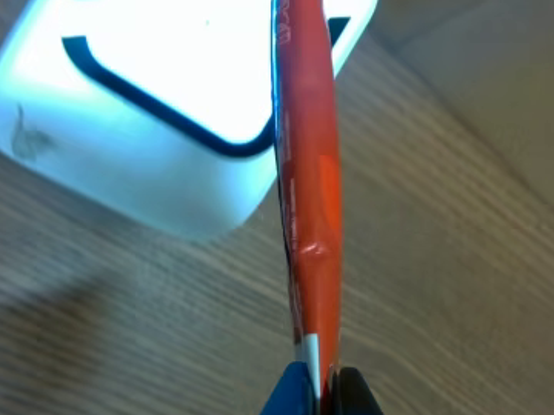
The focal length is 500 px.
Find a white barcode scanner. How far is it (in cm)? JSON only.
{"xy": [125, 108], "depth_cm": 14.9}
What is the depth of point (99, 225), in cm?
20.0
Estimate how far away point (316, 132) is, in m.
0.09
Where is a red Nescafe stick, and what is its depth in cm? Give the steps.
Location: (307, 142)
Edges: (278, 167), (338, 163)
Apparent size = sqrt((338 - 278)^2 + (167 - 163)^2) = 60 px
Actual size: about 1.1 cm
Depth = focal length * actual size / apparent size = 500 * 1.1 / 60 = 9.2 cm
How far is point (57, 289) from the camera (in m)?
0.19
